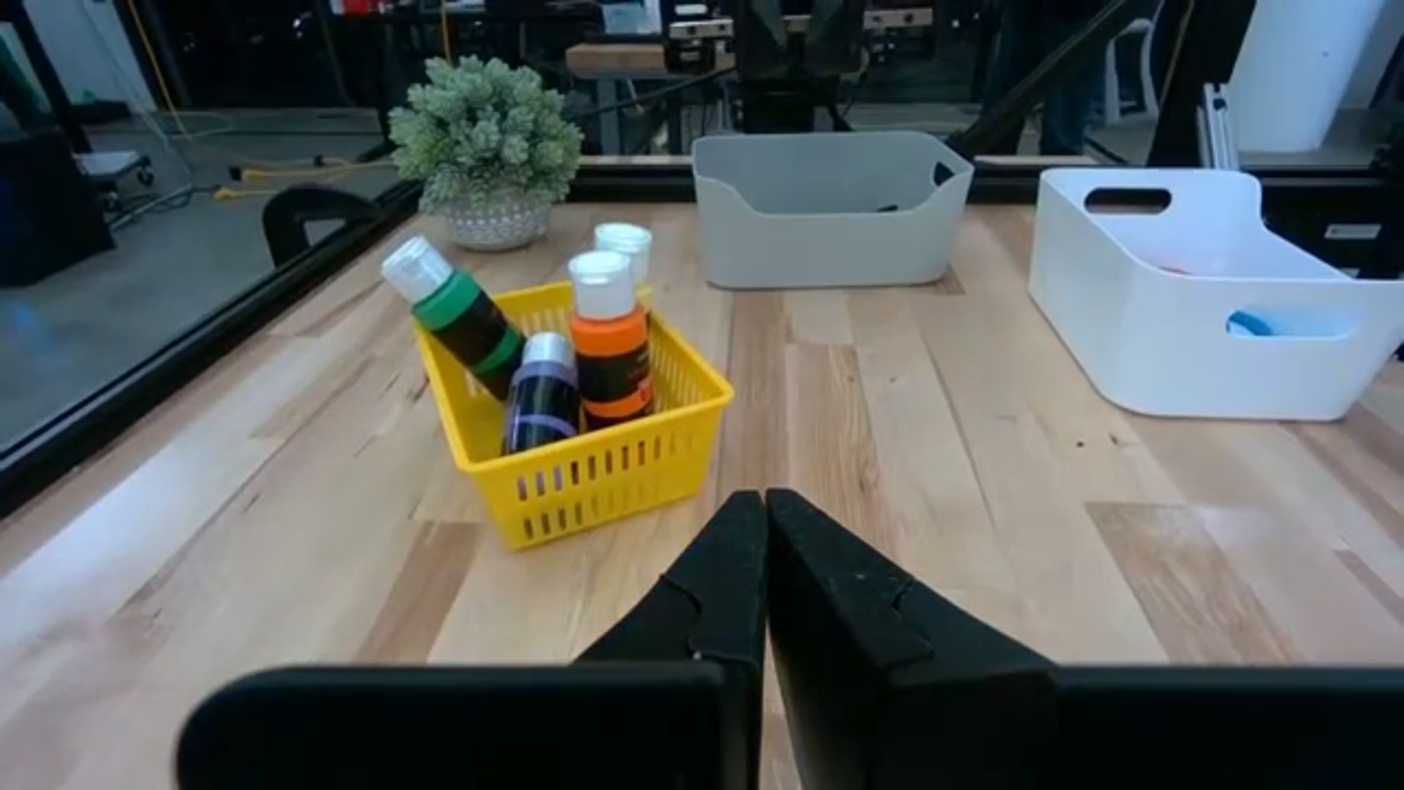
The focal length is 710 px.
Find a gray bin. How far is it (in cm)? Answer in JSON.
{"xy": [830, 220], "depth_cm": 48.9}
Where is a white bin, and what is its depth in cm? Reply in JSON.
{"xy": [1196, 352], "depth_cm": 34.7}
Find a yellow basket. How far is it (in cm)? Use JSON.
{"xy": [575, 468], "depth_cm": 27.8}
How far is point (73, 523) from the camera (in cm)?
32.0
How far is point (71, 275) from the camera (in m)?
2.944
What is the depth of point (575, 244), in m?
0.614
